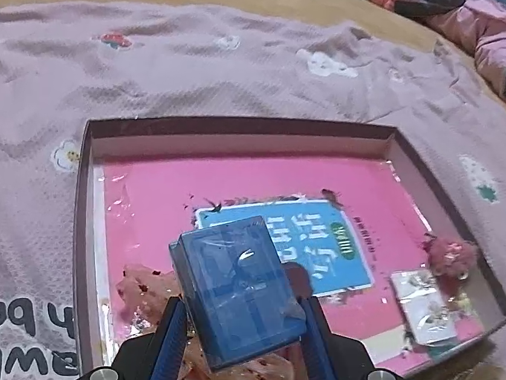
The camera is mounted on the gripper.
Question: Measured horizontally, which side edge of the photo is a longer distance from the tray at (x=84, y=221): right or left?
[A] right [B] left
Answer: A

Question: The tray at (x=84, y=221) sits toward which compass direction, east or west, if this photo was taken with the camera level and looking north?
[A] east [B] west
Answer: B

